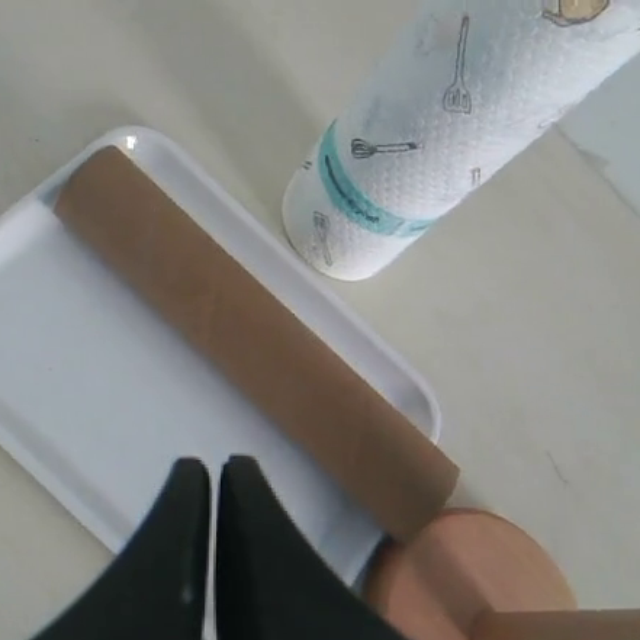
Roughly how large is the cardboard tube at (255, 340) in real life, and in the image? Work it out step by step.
Actual span ≈ 25.5 cm
Edges: (76, 171), (436, 512)
Span in pixels = √((436 - 76)² + (512 - 171)²) = 496 px
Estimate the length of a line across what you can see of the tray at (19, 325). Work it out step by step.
Actual span ≈ 26.6 cm
Edges: (5, 214), (366, 559)
Span in pixels = √((366 - 5)² + (559 - 214)²) = 499 px
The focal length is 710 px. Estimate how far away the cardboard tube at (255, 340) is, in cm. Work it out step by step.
Depth = focal length · actual span / span in pixels = 710 · 25.5 / 496 = 36.5 cm
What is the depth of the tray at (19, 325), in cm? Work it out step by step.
Depth = focal length · actual span / span in pixels = 710 · 26.6 / 499 = 37.8 cm
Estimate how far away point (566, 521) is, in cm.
44.0
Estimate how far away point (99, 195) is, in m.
0.382
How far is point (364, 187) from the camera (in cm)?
37.5
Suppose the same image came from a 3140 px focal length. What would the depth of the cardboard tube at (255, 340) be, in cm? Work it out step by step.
Depth = focal length · actual span / span in pixels = 3140 · 25.5 / 496 = 161.4 cm
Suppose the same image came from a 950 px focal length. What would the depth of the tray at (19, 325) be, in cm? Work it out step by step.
Depth = focal length · actual span / span in pixels = 950 · 26.6 / 499 = 50.6 cm
